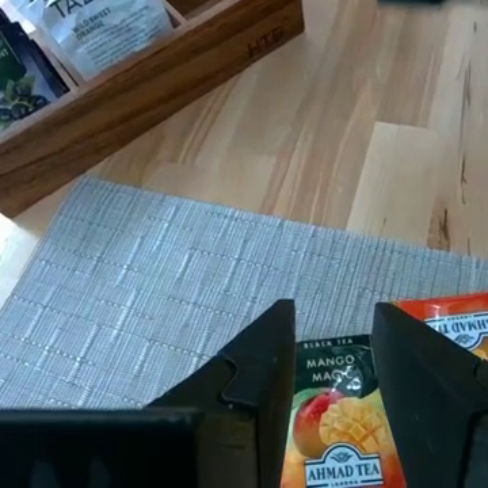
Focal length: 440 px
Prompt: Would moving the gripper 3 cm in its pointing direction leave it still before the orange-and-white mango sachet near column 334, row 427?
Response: Yes

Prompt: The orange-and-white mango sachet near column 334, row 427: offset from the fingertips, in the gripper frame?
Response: Right by 0.4 cm / down by 9.0 cm / forward by 6.4 cm

